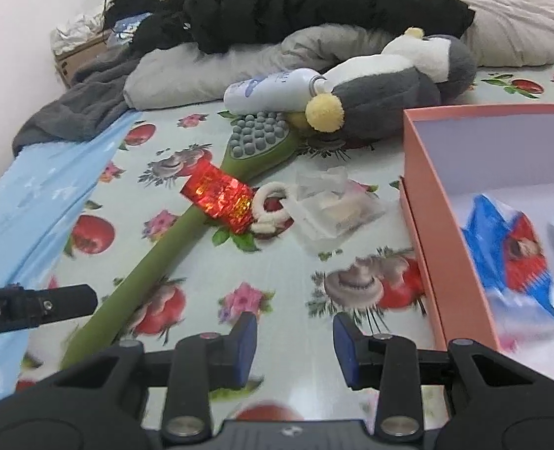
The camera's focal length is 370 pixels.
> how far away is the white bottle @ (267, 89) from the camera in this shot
496mm.
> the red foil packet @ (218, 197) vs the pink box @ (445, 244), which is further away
The red foil packet.
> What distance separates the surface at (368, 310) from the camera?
330mm.
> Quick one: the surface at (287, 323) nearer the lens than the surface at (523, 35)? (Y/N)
Y.
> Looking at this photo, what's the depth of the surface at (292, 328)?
335mm.
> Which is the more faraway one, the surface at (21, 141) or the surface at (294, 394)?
The surface at (21, 141).
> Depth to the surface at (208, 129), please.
619mm.
